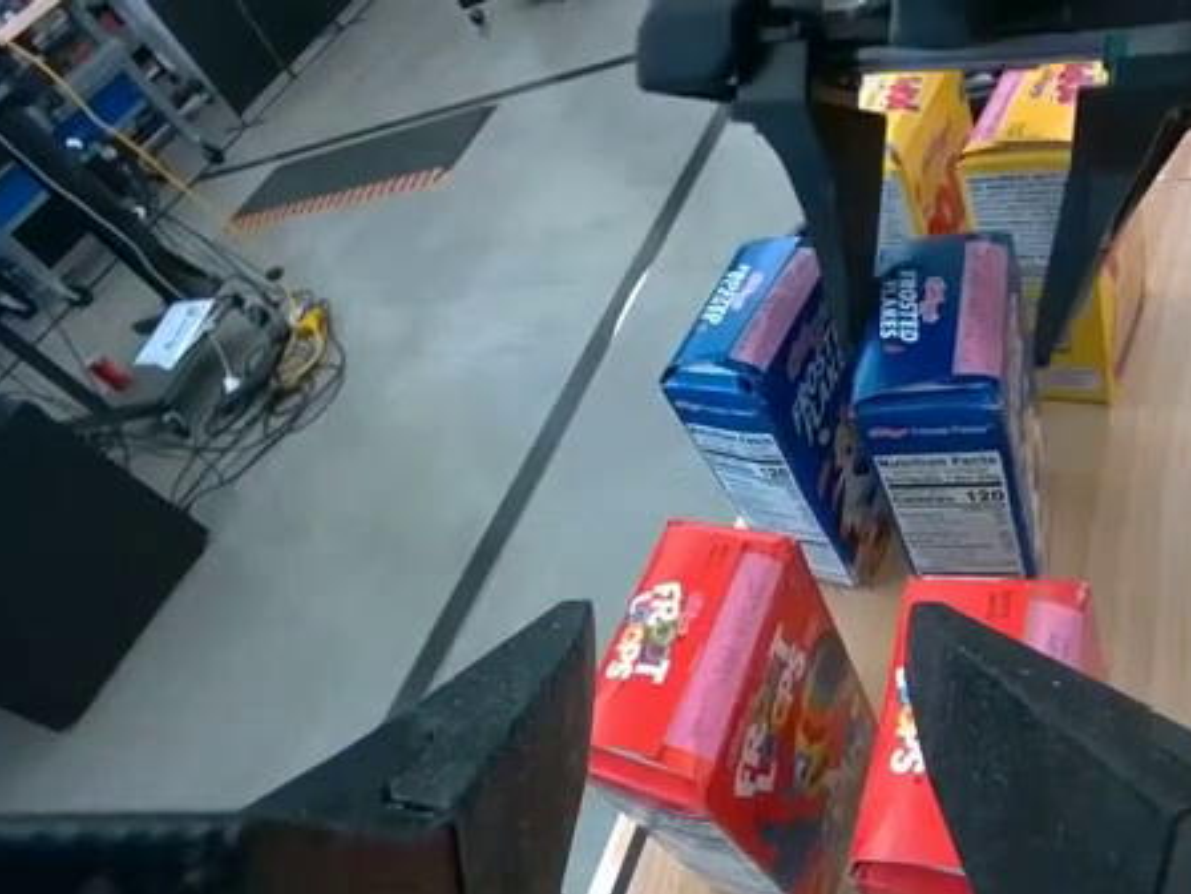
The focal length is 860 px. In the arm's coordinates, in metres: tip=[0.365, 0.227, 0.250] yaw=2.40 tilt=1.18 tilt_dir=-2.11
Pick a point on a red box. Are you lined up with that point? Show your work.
Red box: at (907, 866)
Where the gripper would land if lowered vertically: (919, 866)
Offset right in the image ~ -0.003 m
Offset up in the image ~ 0.002 m
Image right, in the arm's axes = (cos(yaw), sin(yaw)) = (cos(2.40), sin(2.40)) = (-0.737, 0.675)
Image up, in the arm's axes = (-sin(yaw), cos(yaw)) = (-0.675, -0.737)
Move = offset right * image right + offset up * image up = -0.003 * (-0.737, 0.675) + 0.002 * (-0.675, -0.737) = (0.001, -0.003) m
New position = tip + move = (0.365, 0.227) + (0.001, -0.003) = (0.366, 0.224) m
Length of the move = sqrt(0.001**2 + (-0.003)**2) = 0.003 m
Lined up (within 0.02 m)? 0.003 < 0.02, so yes
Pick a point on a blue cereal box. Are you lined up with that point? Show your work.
Blue cereal box: at (758, 373)
Where the gripper would land if lowered vertically: (919, 866)
Offset right in the image ~ -0.018 m
Offset up in the image ~ 0.150 m
Image right, in the arm's axes = (cos(yaw), sin(yaw)) = (cos(2.40), sin(2.40)) = (-0.737, 0.675)
Image up, in the arm's axes = (-sin(yaw), cos(yaw)) = (-0.675, -0.737)
Move = offset right * image right + offset up * image up = -0.018 * (-0.737, 0.675) + 0.150 * (-0.675, -0.737) = (-0.088, -0.123) m
New position = tip + move = (0.365, 0.227) + (-0.088, -0.123) = (0.277, 0.104) m
Length of the move = sqrt((-0.088)**2 + (-0.123)**2) = 0.151 m
Lined up (within 0.02 m)? 0.151 >= 0.02, so no
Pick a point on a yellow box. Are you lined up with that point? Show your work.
Yellow box: at (1014, 168)
Where the gripper would land if lowered vertically: (919, 866)
Offset right in the image ~ 0.076 m
Offset up in the image ~ 0.212 m
Image right, in the arm's axes = (cos(yaw), sin(yaw)) = (cos(2.40), sin(2.40)) = (-0.737, 0.675)
Image up, in the arm's axes = (-sin(yaw), cos(yaw)) = (-0.675, -0.737)
Move = offset right * image right + offset up * image up = 0.076 * (-0.737, 0.675) + 0.212 * (-0.675, -0.737) = (-0.199, -0.105) m
New position = tip + move = (0.365, 0.227) + (-0.199, -0.105) = (0.166, 0.122) m
Length of the move = sqrt((-0.199)**2 + (-0.105)**2) = 0.225 m
Lined up (within 0.02 m)? 0.225 >= 0.02, so no
